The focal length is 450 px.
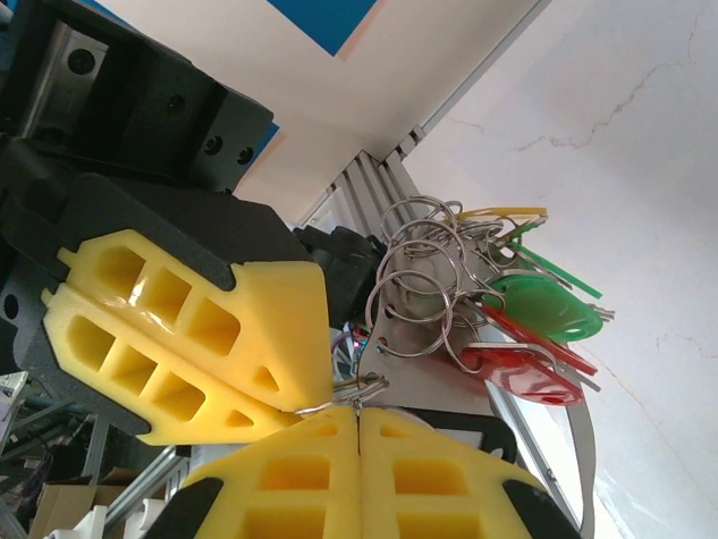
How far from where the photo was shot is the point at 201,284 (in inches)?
3.58

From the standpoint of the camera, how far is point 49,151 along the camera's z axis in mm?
97

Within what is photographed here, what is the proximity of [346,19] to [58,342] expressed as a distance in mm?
579

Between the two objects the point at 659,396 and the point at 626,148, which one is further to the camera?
the point at 626,148

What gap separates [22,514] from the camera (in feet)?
8.87

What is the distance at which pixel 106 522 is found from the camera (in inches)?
31.77

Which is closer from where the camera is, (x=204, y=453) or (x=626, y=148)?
(x=626, y=148)

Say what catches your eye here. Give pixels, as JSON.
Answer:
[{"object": "small split ring", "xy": [374, 385]}]

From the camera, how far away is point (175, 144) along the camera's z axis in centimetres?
12.6

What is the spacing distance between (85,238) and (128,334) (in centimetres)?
2.2

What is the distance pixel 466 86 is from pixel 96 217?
1.893 ft

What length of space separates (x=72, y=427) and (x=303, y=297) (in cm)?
402.4

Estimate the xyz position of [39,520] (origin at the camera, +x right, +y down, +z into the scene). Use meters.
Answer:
(-1.474, 1.155, 2.028)

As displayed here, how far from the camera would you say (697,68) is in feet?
1.14

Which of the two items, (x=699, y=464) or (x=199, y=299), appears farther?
(x=699, y=464)

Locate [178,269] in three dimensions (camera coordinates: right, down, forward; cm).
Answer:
(-3.7, 0.0, 9.1)

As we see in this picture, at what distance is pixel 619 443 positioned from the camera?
0.940 ft

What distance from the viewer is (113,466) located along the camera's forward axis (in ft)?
9.99
